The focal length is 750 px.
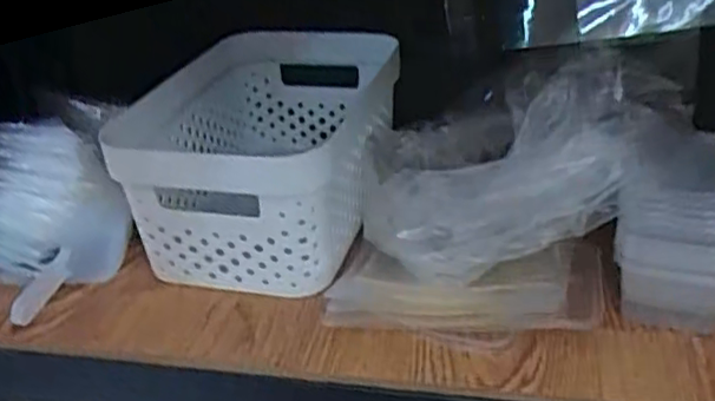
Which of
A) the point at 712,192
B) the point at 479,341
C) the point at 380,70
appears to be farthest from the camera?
the point at 380,70

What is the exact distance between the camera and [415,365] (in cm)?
47.0

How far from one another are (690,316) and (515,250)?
12.3cm

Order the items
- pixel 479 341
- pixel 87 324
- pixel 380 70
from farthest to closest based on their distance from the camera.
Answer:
pixel 380 70 > pixel 87 324 > pixel 479 341

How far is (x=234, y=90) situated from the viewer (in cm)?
76.4

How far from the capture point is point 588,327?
47.6cm

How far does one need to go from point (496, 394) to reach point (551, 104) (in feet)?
0.58

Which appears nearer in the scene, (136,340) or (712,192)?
(712,192)

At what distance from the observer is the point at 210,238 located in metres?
0.54

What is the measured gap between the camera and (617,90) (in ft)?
1.42

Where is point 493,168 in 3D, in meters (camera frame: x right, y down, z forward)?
(0.080, -0.019, 0.438)

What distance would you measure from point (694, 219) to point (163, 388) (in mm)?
351

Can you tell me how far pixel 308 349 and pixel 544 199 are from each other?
6.98 inches

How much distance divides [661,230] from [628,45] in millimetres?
164

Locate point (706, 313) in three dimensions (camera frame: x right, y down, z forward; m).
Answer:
(0.218, 0.071, 0.469)

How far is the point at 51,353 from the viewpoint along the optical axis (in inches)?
20.01

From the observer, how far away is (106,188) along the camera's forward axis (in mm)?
613

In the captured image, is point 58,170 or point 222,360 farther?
point 58,170

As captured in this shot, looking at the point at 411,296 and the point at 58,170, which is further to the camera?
the point at 58,170

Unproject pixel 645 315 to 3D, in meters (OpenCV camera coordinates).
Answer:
(0.189, 0.075, 0.490)

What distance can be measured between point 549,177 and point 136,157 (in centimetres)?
28.1

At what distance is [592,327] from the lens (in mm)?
477

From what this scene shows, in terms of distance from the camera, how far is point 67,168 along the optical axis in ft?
2.00
